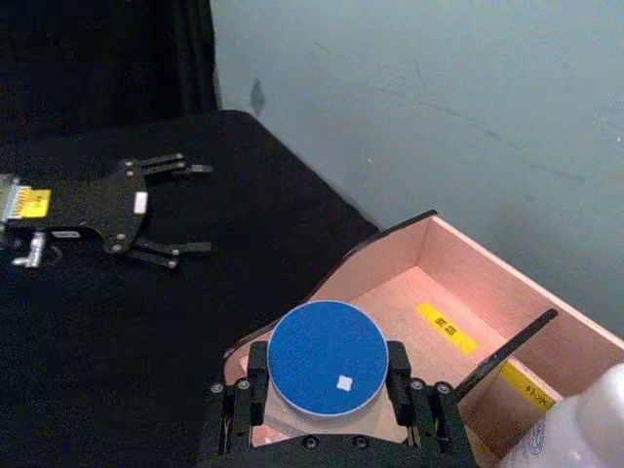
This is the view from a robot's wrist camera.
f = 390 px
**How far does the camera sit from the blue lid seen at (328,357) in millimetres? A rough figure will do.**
147 mm

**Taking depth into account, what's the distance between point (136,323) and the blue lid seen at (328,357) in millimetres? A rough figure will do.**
291 mm

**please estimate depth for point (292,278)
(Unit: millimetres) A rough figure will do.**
435 mm

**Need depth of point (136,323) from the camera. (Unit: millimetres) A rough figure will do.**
374 mm

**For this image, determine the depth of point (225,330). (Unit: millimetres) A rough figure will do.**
375 mm

